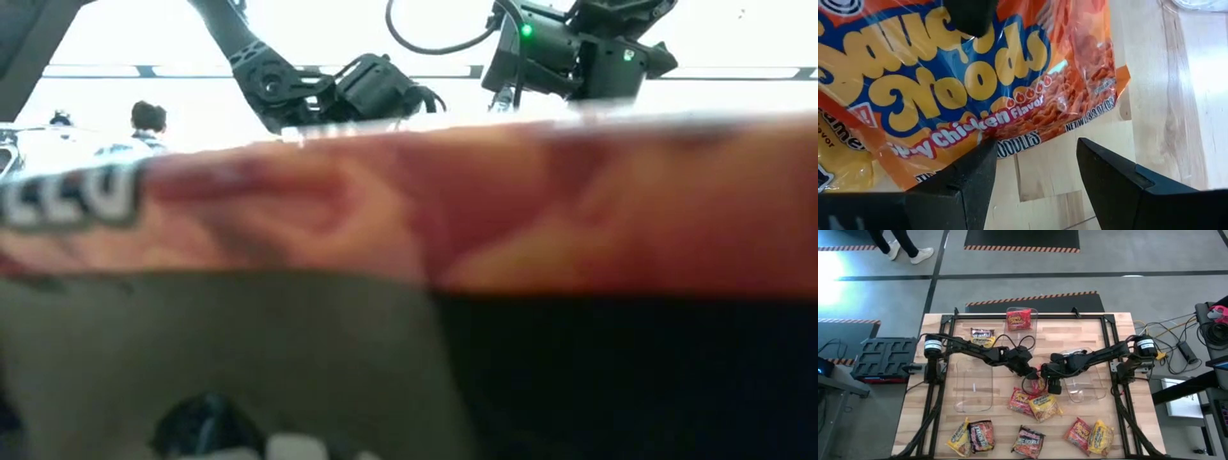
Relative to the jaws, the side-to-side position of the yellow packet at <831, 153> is 9.3 centimeters left.
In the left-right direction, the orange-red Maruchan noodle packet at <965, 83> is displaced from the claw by 3.2 centimeters left.
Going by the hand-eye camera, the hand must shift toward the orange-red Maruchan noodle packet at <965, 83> up.
